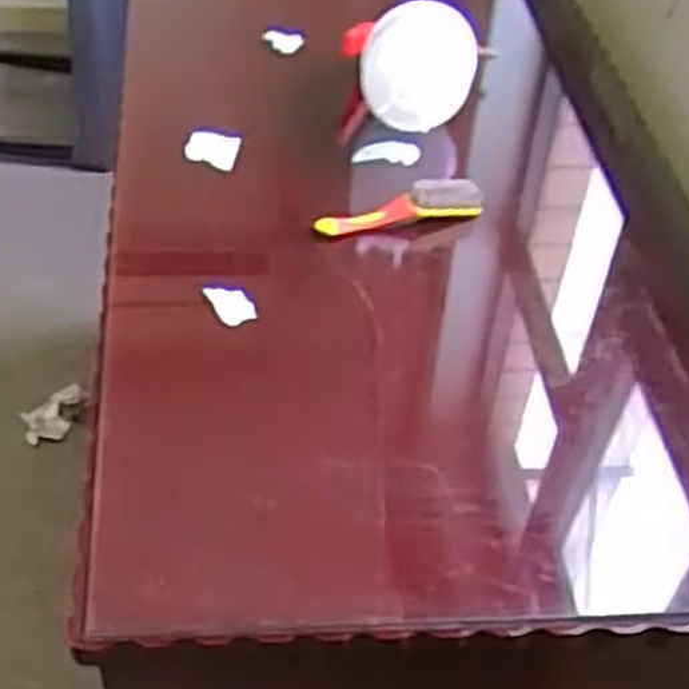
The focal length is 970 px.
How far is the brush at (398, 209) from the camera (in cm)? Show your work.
Edge pixels: (313, 222), (482, 198)
Physical size across the view ≈ 16.8 cm
Size in pixels = sqrt((482 - 313)^2 + (222 - 198)^2) = 171 px
Depth = focal length * physical size / size in pixels = 970 * 16.8 / 171 = 95.3 cm
